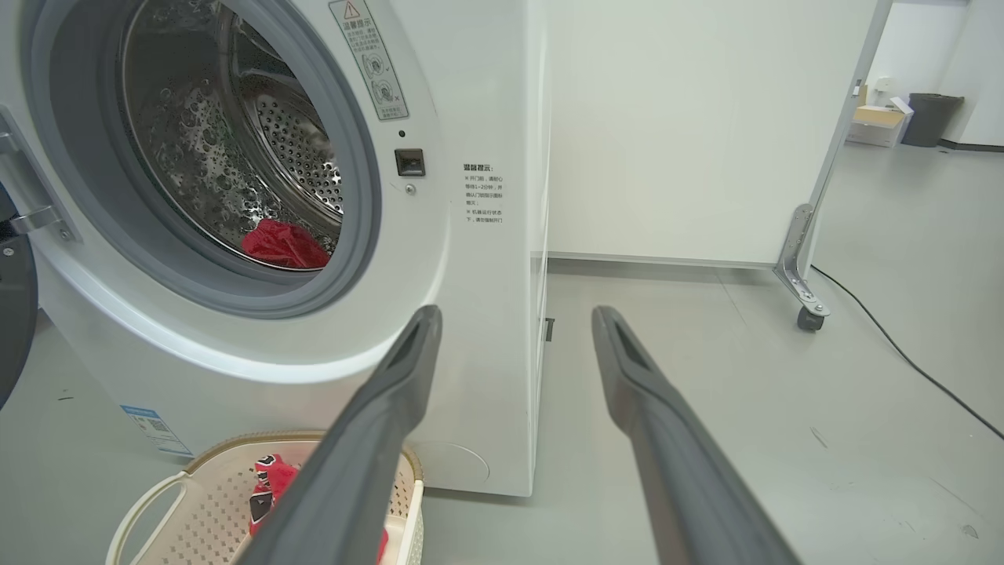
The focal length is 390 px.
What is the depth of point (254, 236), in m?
0.449
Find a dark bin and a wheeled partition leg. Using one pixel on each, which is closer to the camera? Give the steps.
Dark bin: at (929, 130), depth: about 204.1 cm
Wheeled partition leg: at (813, 312), depth: about 76.1 cm
Depths: 76.1 < 204.1
Answer: wheeled partition leg
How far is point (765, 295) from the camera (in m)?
0.898
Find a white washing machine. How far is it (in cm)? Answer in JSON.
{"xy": [340, 118], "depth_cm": 27.1}
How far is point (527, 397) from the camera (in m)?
0.383
